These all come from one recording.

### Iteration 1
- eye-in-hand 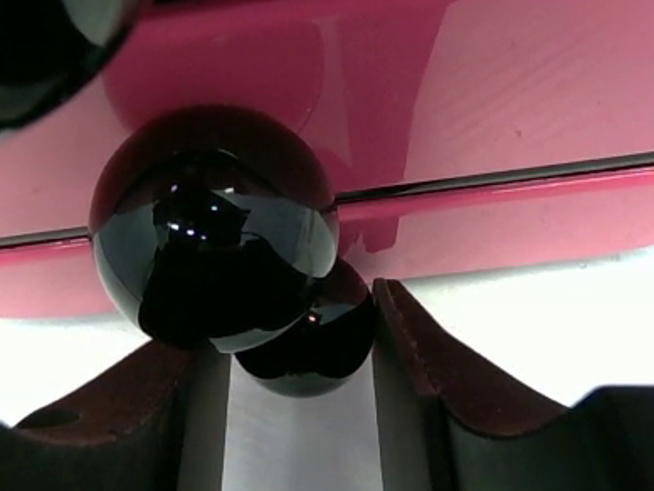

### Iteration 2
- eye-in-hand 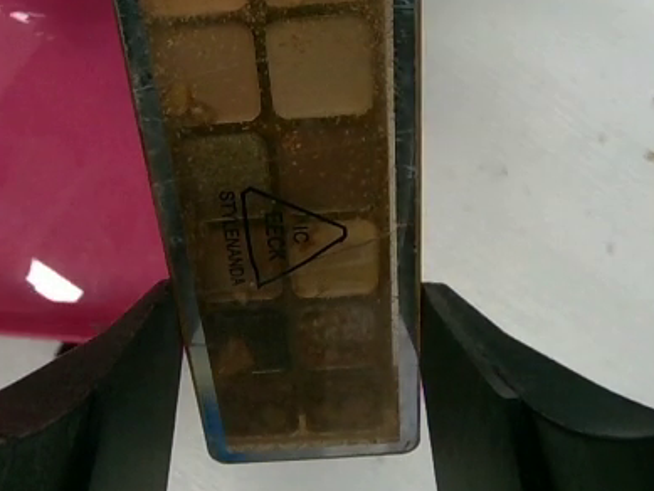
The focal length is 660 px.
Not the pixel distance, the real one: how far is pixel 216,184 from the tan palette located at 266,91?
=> 2.0 cm
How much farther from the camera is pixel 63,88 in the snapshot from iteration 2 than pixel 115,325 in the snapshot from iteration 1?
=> 10.1 cm
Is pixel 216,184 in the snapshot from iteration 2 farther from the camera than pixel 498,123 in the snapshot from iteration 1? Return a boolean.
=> True
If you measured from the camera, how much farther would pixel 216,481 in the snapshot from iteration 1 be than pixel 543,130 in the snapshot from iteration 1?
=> 2.5 cm
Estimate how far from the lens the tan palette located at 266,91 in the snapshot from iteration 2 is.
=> 11.3 cm
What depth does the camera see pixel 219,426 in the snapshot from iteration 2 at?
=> 15.3 cm
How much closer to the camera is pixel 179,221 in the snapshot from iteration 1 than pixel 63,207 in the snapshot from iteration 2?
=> 20.6 cm
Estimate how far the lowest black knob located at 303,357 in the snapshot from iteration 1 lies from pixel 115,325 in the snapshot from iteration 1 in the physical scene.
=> 8.0 cm
